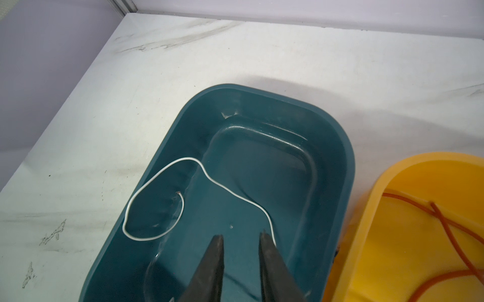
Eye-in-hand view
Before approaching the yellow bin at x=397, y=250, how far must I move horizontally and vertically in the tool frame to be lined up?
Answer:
The sideways and vertical offset from the gripper's axis to the yellow bin at x=397, y=250 is 14.0 centimetres right and 5.5 centimetres down.
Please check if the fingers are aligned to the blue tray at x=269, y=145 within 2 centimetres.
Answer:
no
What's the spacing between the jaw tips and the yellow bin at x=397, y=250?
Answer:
From the end effector fingertips to the yellow bin at x=397, y=250 it is 15.3 centimetres.
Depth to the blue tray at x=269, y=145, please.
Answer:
The blue tray at x=269, y=145 has a depth from the camera of 20.5 centimetres.
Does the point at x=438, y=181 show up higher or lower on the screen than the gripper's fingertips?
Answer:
The point at x=438, y=181 is higher in the picture.
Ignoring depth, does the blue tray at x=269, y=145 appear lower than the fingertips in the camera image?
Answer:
No.
